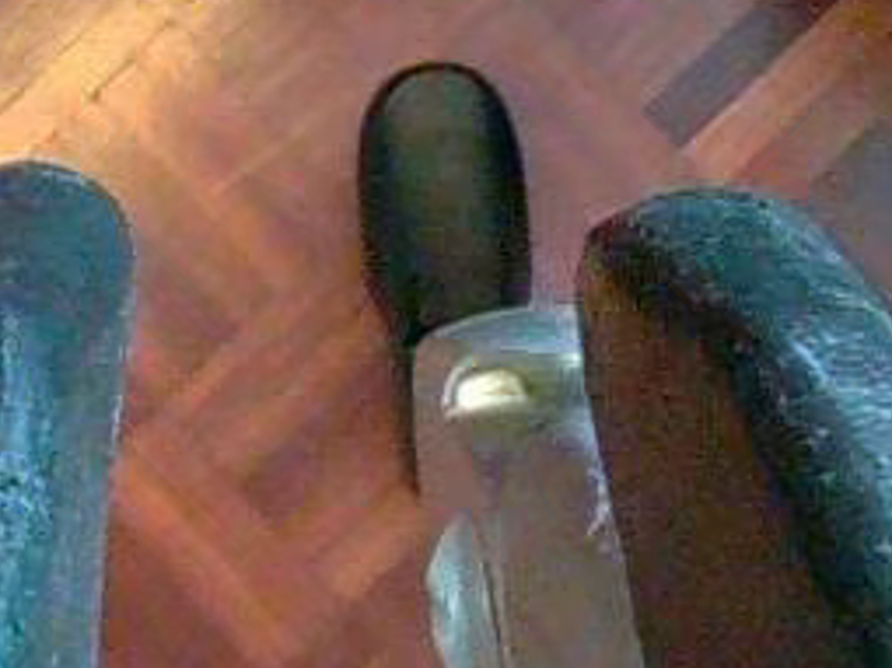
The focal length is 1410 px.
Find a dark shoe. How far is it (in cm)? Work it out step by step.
Pixel: (439, 152)
Endpoints: (360, 220), (526, 196)
Apparent size = sqrt((526 - 360)^2 + (220 - 196)^2) = 168 px
True size: about 7.4 cm
Distance = focal length * true size / apparent size = 1410 * 7.4 / 168 = 62.1 cm
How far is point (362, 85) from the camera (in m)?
0.651
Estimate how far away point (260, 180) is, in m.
0.653
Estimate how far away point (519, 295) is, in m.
0.619
